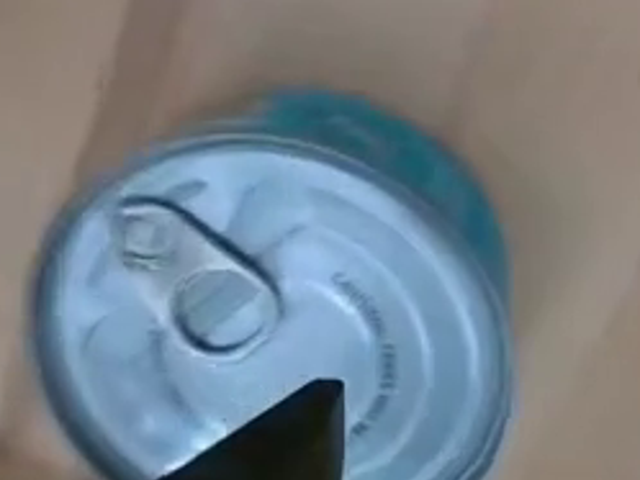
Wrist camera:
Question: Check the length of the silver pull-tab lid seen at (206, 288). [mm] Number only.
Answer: 33

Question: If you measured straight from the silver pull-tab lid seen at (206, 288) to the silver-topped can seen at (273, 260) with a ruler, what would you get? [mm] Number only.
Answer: 13

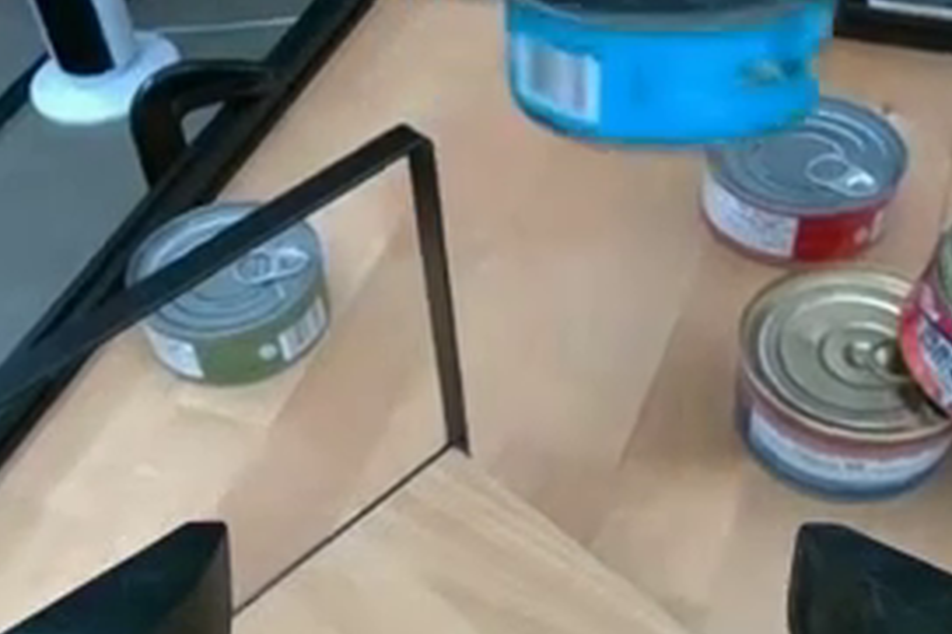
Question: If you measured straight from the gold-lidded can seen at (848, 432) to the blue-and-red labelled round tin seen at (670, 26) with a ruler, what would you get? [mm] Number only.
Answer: 186

